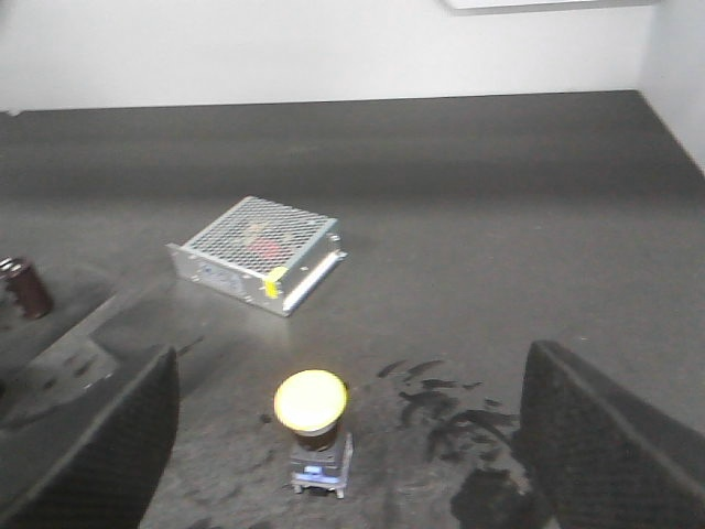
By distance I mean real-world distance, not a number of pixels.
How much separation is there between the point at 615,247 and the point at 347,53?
1.560 feet

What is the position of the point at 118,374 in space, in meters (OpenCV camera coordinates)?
(-0.042, 0.023, 0.100)

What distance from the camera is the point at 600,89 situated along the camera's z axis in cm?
78.8

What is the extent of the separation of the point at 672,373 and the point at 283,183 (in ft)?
1.43

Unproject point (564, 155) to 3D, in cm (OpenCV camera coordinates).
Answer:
(25.1, -10.9, 64.7)

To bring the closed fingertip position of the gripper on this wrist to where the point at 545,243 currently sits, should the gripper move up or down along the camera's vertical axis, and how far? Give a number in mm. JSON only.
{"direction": "up", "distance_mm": 35}

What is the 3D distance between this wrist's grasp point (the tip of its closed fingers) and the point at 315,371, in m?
0.20

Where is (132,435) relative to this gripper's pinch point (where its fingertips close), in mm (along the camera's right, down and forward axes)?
(-39, 3, -23)

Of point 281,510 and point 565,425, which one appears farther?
point 281,510

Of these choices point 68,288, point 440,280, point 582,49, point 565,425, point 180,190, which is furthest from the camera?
point 582,49

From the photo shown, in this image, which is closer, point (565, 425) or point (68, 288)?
point (565, 425)

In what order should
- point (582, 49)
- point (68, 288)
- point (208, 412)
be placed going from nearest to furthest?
1. point (208, 412)
2. point (68, 288)
3. point (582, 49)

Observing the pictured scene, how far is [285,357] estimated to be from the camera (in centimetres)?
42.9

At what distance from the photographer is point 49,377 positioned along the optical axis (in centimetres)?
43.4

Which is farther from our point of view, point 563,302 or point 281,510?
point 563,302

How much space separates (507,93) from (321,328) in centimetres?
52.6

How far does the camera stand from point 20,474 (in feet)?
0.23

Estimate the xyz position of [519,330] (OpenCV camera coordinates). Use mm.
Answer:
(132, 65, 431)

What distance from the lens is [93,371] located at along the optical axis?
435 millimetres

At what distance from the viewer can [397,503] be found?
1.080 feet

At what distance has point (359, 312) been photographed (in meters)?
0.46

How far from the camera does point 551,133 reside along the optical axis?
2.274 ft

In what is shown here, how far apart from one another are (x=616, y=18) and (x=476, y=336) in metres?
0.54

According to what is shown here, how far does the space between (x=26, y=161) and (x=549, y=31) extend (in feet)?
2.41

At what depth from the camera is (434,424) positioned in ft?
1.21

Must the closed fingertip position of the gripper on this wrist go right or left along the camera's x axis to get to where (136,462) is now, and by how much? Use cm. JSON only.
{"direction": "left", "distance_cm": 3.9}

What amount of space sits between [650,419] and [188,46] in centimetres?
85.2
